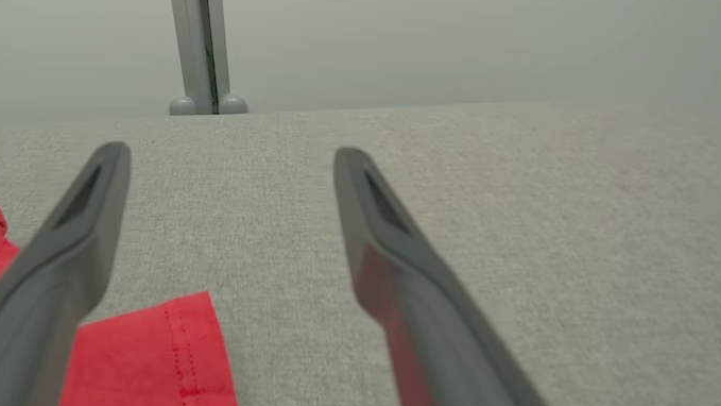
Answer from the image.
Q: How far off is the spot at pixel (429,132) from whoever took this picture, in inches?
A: around 15.0 inches
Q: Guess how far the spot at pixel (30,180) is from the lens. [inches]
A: around 11.7 inches
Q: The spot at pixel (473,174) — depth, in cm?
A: around 33.0 centimetres
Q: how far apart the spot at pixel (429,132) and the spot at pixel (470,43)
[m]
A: around 0.343 metres
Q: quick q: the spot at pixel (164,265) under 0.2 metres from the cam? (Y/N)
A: N
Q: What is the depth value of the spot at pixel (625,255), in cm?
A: around 28.2 centimetres
